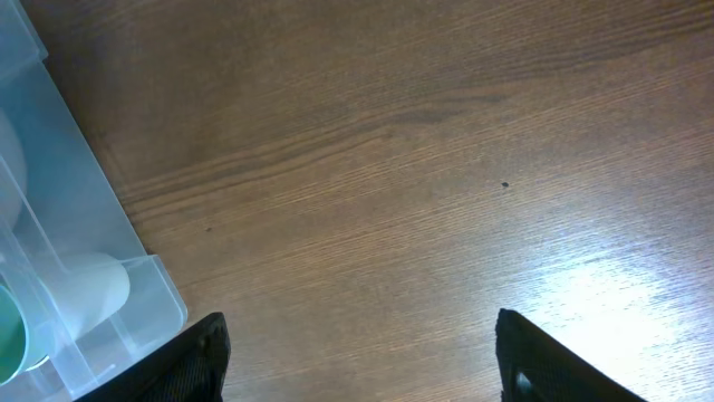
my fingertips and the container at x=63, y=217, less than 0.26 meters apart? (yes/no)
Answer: no
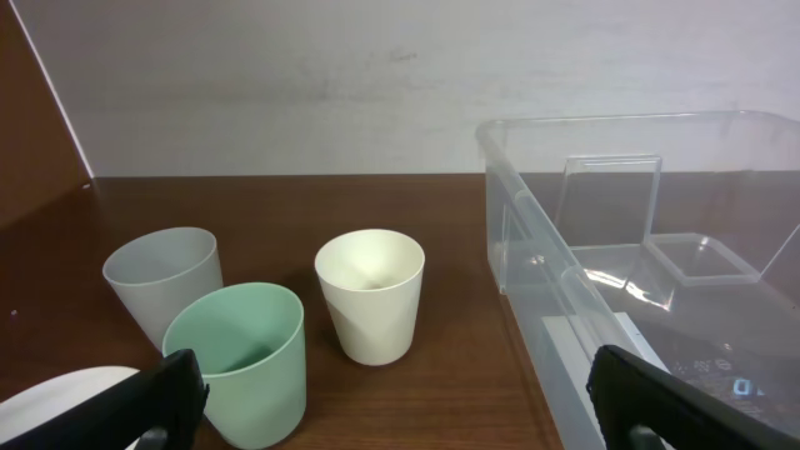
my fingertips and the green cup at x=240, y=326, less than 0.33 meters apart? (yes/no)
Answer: yes
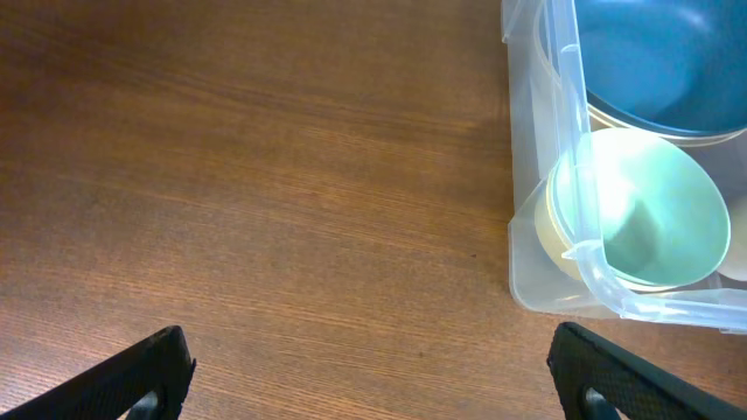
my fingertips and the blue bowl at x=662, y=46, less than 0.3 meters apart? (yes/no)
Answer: no
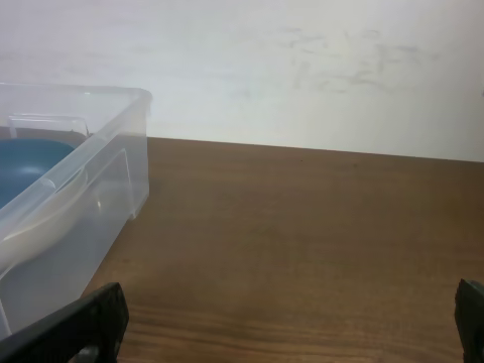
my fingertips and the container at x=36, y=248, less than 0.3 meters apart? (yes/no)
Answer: yes
